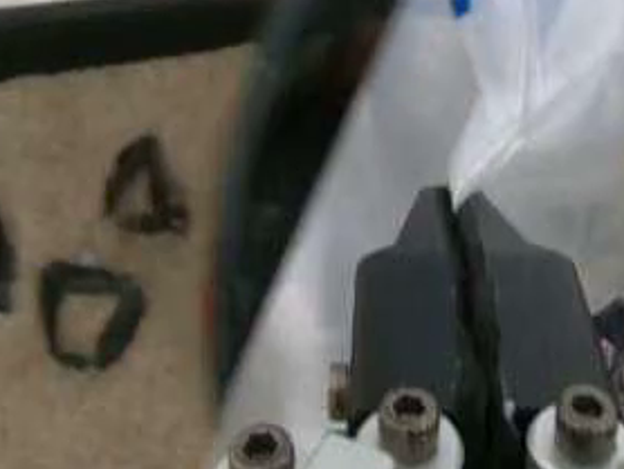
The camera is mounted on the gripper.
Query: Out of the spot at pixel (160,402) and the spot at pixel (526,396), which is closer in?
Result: That would be the spot at pixel (526,396).
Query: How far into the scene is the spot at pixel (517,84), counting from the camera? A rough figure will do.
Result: 15 centimeters from the camera.
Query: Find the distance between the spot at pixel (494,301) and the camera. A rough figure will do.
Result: About 11 centimeters from the camera.
